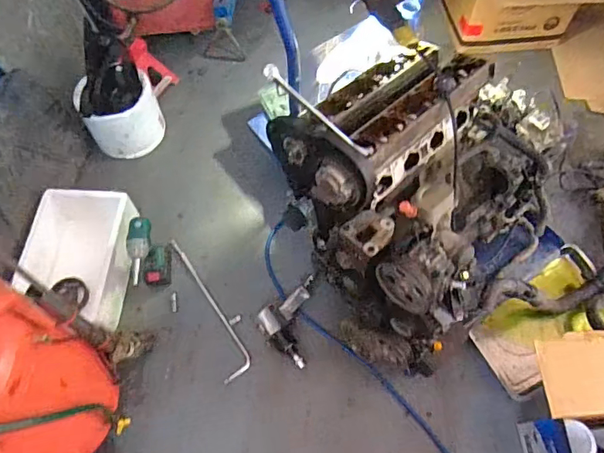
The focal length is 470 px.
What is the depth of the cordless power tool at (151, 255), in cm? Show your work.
Edge pixels: (142, 216), (155, 286)
Physical size across the line of sight ≈ 21.4 cm
Apparent size = √((155 - 142)² + (286 - 216)²) = 71 px
Depth = focal length · physical size / apparent size = 470 · 21.4 / 71 = 141.7 cm
